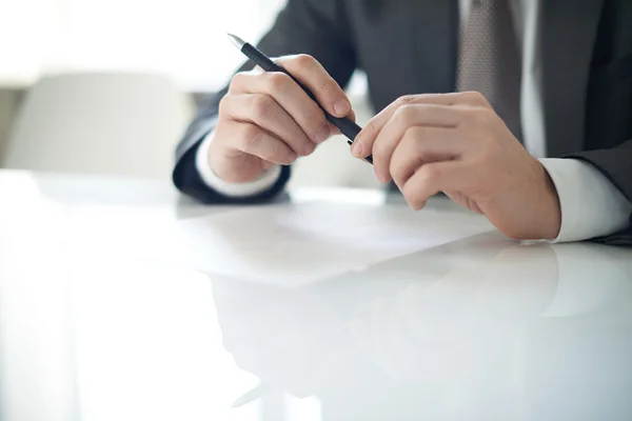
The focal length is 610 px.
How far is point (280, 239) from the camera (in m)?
0.491
